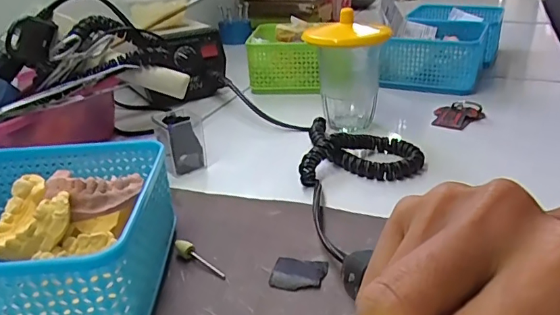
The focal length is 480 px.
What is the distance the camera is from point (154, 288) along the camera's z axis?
0.277m

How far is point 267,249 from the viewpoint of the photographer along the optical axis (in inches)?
12.40

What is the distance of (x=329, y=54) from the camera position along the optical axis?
18.88 inches

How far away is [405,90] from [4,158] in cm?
44.4

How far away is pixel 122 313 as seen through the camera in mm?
236

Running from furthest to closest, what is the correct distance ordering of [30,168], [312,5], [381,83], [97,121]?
1. [312,5]
2. [381,83]
3. [97,121]
4. [30,168]

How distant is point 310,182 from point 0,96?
0.849 feet

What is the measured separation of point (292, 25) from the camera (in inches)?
25.87

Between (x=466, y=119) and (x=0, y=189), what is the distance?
420mm

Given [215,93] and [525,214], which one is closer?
[525,214]

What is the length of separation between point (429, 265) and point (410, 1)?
4.047ft

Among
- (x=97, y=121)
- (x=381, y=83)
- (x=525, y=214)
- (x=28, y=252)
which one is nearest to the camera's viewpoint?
(x=525, y=214)

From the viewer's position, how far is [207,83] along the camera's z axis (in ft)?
1.998

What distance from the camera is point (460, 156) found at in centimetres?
49.1

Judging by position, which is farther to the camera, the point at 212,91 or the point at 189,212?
the point at 212,91

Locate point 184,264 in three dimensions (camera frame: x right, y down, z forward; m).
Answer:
(-0.061, 0.068, 0.311)

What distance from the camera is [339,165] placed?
1.378 ft

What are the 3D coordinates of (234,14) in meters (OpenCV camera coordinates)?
(-0.082, -0.256, 0.864)

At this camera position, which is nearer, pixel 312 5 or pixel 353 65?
pixel 353 65

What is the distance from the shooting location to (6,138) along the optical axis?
393 mm

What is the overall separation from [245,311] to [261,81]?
385 millimetres

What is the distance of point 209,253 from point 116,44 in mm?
279

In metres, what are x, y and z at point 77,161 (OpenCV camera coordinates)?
(-0.138, 0.003, 0.334)
